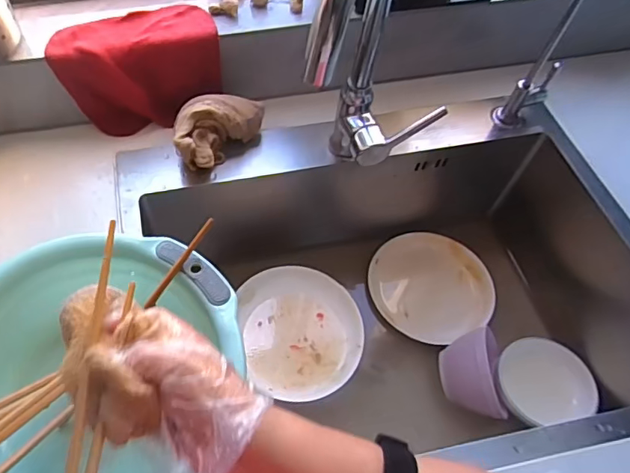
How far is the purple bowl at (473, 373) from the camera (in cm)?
64.4
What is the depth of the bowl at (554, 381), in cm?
66.0
